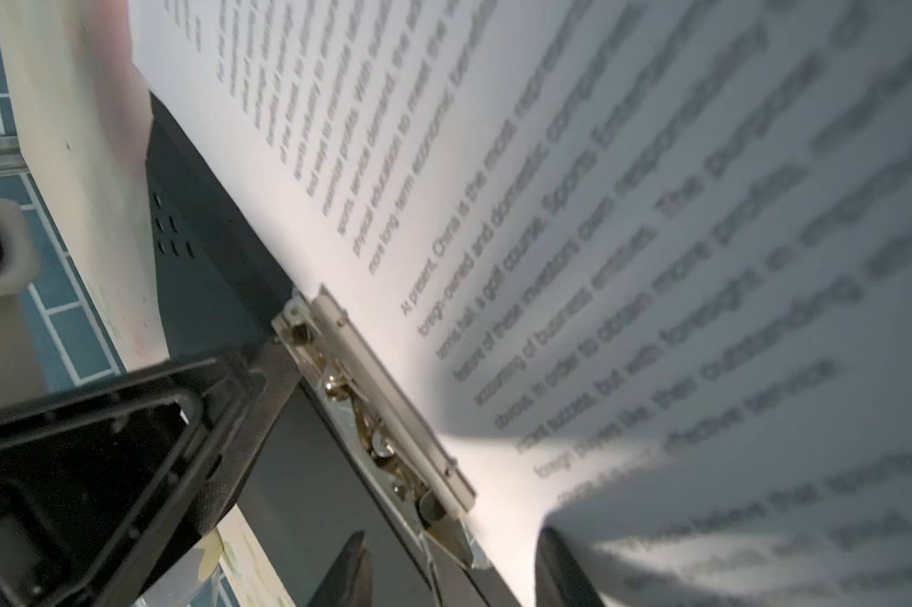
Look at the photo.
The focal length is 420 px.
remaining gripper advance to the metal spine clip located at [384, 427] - 3.3 cm.
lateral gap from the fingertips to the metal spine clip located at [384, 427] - Left: 1.6 cm.
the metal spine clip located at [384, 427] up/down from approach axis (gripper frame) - Up: 0.5 cm.
